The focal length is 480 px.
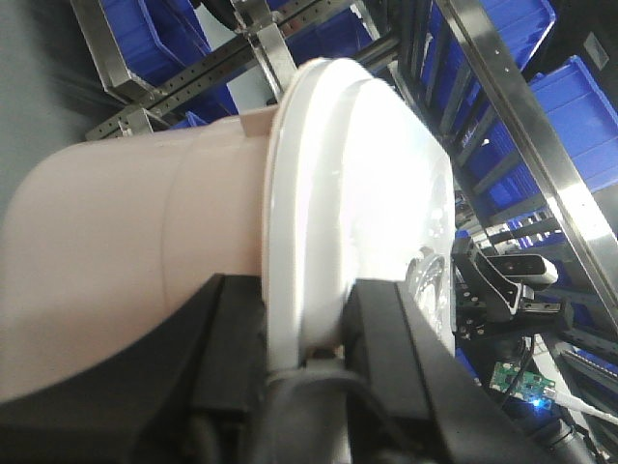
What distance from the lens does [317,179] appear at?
0.10 m

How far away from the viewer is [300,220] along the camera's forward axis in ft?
0.32

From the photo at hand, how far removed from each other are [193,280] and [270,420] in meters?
0.04

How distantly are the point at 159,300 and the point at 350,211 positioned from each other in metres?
0.05

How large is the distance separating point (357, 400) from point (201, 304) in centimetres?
3.3

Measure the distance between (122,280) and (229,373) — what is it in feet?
0.16

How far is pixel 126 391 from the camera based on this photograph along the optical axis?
0.212ft

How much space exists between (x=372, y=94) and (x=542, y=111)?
1.02 meters

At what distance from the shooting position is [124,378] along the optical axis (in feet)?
0.22

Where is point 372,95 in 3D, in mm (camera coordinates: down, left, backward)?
(-30, -19, -123)

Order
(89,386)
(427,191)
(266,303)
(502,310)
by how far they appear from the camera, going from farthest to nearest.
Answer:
(502,310), (427,191), (266,303), (89,386)

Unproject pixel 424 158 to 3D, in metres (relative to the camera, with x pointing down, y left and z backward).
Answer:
(-0.018, -0.043, -0.163)

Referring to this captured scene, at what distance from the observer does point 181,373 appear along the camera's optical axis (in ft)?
0.23

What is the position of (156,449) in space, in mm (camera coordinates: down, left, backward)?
(30, 18, -61)

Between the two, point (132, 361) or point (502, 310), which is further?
point (502, 310)

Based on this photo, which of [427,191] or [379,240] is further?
[427,191]

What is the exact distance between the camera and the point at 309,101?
0.348 feet

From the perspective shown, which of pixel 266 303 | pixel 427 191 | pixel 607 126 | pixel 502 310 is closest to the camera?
pixel 266 303

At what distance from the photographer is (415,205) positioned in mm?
157

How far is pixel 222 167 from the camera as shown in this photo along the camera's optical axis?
0.379 ft

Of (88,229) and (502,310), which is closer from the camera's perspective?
(88,229)

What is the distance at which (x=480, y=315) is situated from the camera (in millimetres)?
410

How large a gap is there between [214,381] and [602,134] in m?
1.17
